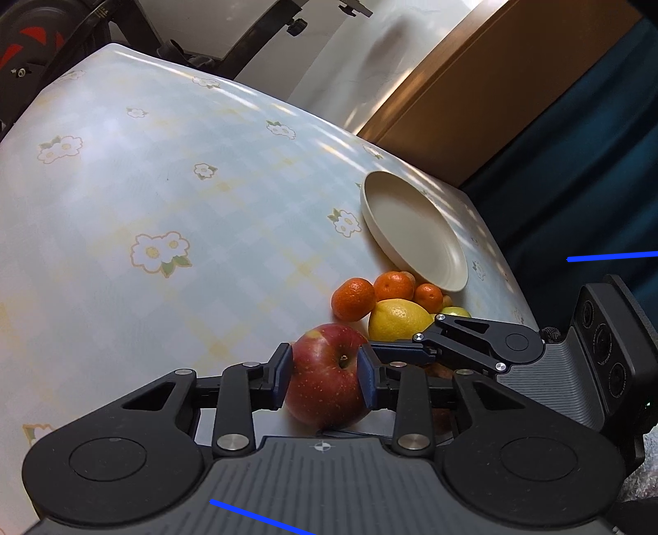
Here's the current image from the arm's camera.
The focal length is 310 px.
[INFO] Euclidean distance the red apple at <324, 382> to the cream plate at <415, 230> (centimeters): 34
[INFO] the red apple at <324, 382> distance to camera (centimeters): 15
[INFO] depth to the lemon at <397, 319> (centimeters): 24
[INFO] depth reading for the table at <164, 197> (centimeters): 22
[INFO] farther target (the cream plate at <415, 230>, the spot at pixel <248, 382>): cream plate at <415, 230>
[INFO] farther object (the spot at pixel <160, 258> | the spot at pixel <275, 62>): spot at pixel <275, 62>
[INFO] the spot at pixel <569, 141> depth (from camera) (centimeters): 55
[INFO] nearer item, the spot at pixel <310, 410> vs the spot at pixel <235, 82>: spot at pixel <310, 410>
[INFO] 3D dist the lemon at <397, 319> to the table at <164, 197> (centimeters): 21
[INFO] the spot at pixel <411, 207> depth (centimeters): 46
